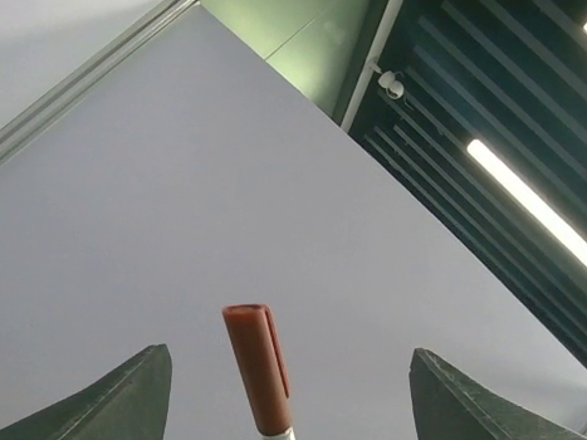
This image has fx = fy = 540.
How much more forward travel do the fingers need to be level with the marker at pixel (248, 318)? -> The approach-axis offset between the TCP and the marker is 8 mm.
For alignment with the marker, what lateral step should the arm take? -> Measured sideways from the fingers, the position of the marker is 12 mm left.
